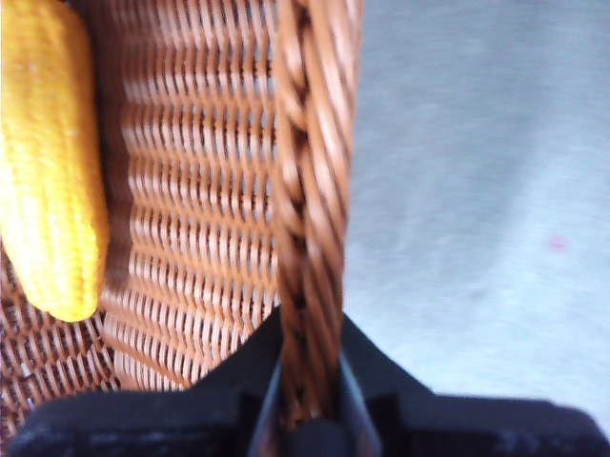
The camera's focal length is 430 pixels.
For my depth test, please say which of point (526, 40) and point (165, 234) is the farther object.

point (526, 40)

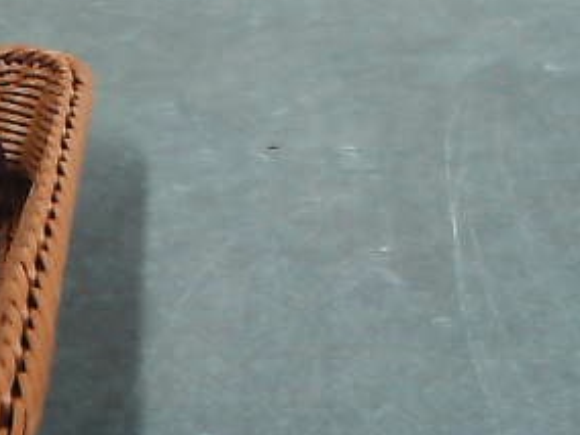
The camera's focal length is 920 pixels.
For my depth test, please say which of point (352, 246) and point (468, 384) is the farther object.

point (352, 246)

